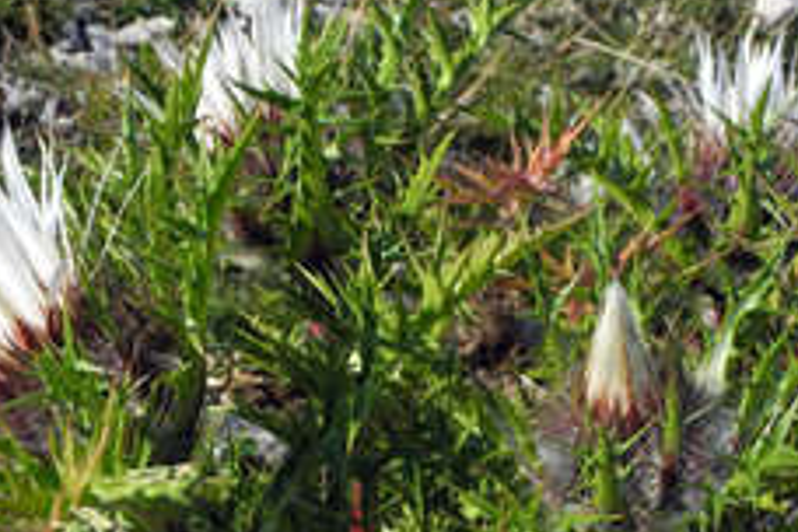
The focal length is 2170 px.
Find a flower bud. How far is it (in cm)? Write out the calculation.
Location: (621, 369)
Edges: (614, 285), (624, 432)
Apparent size = √((624 - 614)² + (432 - 285)²) = 147 px
Actual size ≈ 2.9 cm
Depth = focal length · actual size / apparent size = 2170 · 2.9 / 147 = 42.8 cm
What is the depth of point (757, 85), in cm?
51.2
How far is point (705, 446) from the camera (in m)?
0.439
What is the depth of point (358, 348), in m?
0.463
